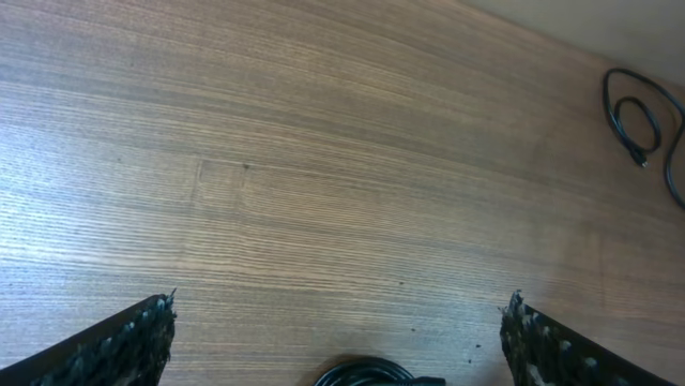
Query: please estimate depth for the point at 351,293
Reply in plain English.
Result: The point at 351,293 sits about 31.7 centimeters away.
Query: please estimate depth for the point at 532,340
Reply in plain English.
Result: The point at 532,340 sits about 8.2 centimeters away.
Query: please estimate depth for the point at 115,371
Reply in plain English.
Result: The point at 115,371 sits about 7.3 centimeters away.
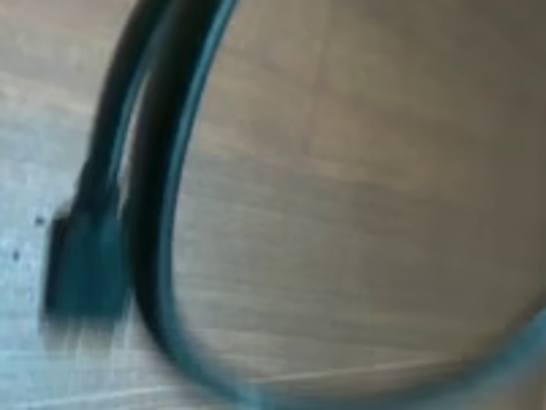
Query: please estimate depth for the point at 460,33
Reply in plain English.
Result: The point at 460,33 sits about 64.1 centimeters away.
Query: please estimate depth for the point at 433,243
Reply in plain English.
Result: The point at 433,243 sits about 64.5 centimeters away.
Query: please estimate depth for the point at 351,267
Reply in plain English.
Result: The point at 351,267 sits about 55.8 centimeters away.
